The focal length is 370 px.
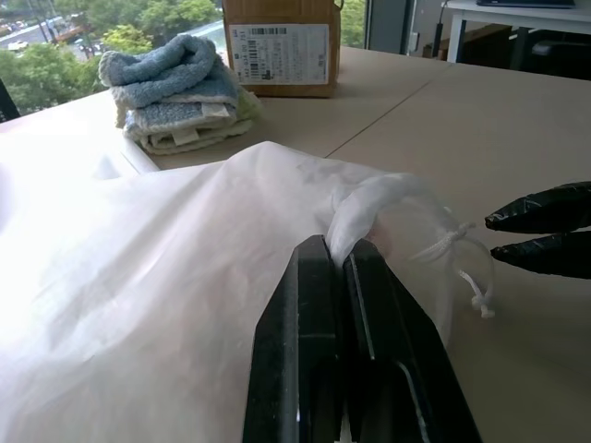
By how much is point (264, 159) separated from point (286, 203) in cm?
3.0

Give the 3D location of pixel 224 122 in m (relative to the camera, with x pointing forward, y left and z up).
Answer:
(0.346, 0.068, 0.097)

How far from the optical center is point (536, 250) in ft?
0.490

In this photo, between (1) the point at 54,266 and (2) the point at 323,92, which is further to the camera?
(2) the point at 323,92

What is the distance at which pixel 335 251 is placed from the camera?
0.080m

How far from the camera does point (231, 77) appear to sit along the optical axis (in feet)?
1.231

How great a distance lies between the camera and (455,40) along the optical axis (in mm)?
1046

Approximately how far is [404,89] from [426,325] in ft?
1.519

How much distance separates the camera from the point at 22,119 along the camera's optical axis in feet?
1.378

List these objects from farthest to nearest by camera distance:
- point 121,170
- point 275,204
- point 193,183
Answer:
1. point 121,170
2. point 193,183
3. point 275,204

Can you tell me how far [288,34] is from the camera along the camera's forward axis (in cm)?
41.3

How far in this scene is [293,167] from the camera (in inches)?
5.69

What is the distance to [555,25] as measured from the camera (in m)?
0.896

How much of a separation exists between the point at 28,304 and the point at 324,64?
0.380 meters

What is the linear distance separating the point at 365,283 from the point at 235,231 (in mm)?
79

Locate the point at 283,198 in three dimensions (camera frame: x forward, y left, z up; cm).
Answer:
(13.7, 0.5, 0.9)

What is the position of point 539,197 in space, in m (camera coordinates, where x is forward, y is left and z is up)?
(0.153, -0.103, 0.011)

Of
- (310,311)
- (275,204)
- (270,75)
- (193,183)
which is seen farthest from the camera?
(270,75)

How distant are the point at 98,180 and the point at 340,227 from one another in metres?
0.275

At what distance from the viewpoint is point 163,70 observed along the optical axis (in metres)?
0.337

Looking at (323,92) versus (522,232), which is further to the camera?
(323,92)

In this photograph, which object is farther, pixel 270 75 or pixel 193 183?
pixel 270 75

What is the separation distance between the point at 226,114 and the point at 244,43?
14.1 cm
